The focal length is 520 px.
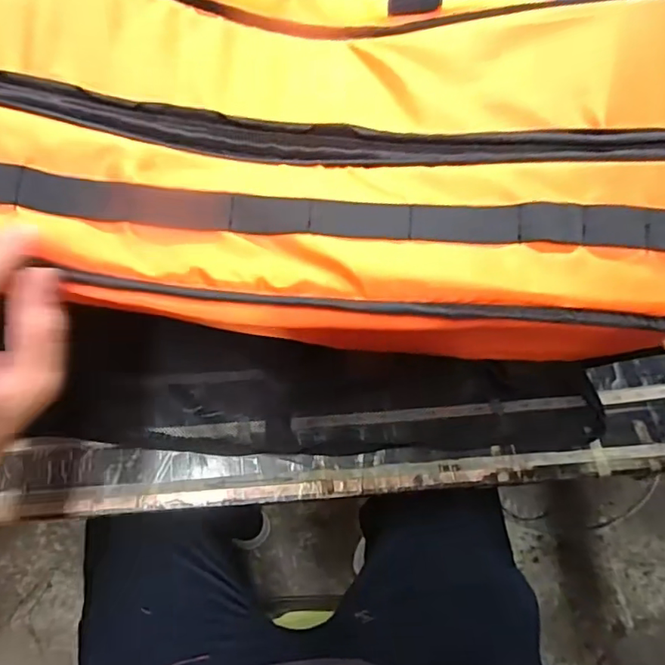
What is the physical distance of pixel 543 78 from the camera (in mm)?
366

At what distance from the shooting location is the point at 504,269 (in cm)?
32.4

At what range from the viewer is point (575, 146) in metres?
0.35

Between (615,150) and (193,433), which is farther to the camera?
(193,433)

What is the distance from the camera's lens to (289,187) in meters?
0.34

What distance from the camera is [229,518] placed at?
1093mm

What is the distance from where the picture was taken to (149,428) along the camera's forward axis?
0.50 metres

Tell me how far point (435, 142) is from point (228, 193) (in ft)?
0.47

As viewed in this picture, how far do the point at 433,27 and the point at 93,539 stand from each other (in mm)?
628

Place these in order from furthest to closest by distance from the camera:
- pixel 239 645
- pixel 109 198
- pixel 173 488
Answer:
pixel 239 645 > pixel 173 488 > pixel 109 198

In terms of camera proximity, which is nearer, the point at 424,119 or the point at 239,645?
the point at 424,119

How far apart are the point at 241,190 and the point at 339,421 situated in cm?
29.3

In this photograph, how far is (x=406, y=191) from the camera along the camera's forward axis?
1.118 ft

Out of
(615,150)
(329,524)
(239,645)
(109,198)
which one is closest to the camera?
(109,198)

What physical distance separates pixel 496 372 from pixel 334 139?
307mm

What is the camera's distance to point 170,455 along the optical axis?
1.659 ft

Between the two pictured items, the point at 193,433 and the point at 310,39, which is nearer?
the point at 310,39

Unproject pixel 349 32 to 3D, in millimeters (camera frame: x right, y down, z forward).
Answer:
(9, -224, 398)

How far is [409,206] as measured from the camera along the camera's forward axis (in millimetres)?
335

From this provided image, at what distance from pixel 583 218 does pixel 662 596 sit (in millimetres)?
1287

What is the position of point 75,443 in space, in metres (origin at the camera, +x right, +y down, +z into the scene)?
(-0.260, 0.112, 0.498)

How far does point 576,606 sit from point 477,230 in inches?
47.49

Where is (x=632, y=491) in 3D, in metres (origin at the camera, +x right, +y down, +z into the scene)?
(0.645, 0.350, 1.233)
